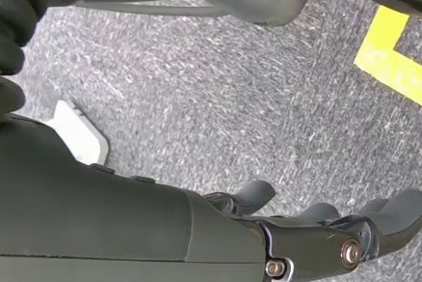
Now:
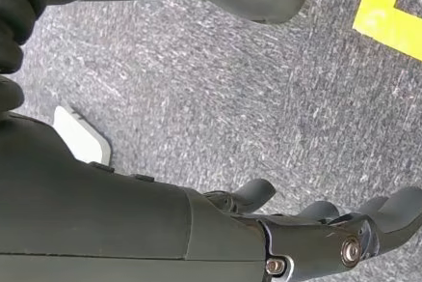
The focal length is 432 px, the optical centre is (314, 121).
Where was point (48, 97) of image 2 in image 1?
[50, 89]
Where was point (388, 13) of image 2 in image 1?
[388, 54]
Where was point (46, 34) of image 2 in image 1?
[55, 29]
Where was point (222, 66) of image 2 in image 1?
[227, 82]
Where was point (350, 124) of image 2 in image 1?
[343, 150]
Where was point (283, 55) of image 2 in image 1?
[287, 80]
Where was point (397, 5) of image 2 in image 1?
[396, 48]
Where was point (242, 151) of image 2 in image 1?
[238, 164]
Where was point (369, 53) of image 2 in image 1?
[366, 88]
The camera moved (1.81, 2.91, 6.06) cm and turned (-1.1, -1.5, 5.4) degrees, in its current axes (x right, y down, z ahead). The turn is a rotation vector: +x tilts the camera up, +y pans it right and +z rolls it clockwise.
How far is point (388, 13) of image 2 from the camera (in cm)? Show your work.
In image 1: (388, 54)
Lens distortion: small
With the camera's turn undone = (388, 54) rotated by (1.1, 1.5, -5.4) degrees = (393, 38)
Disparity in y = 38 - 13 = 25 px
Pixels from centre = 38 - 121 = -83 px
Depth = (focal length * move down - pixels from centre * move ahead) / disparity = (432 * 2.91 - (-83) * 6.06) / 25 = (1257.12 - (-502.98)) / 25 = 1760.1 / 25 = 70.4 cm
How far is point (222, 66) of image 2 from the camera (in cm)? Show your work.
In image 1: (227, 82)
Lens distortion: small
With the camera's turn undone = (227, 82) rotated by (1.1, 1.5, -5.4) degrees = (235, 82)
Disparity in y = 82 - 66 = 16 px
Pixels from centre = 82 - 121 = -39 px
Depth = (focal length * move down - pixels from centre * move ahead) / disparity = (432 * 2.91 - (-39) * 6.06) / 16 = (1257.12 - (-236.34)) / 16 = 1493.46 / 16 = 93.3 cm
